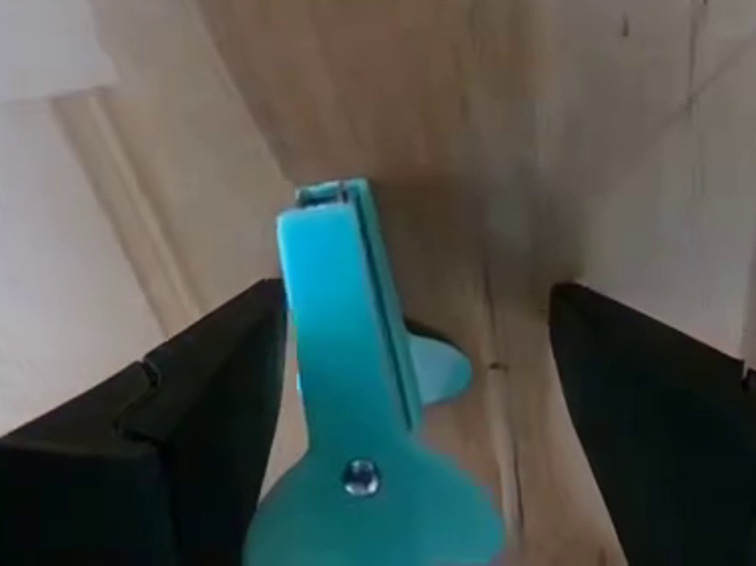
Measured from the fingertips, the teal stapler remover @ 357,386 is 3 centimetres away.
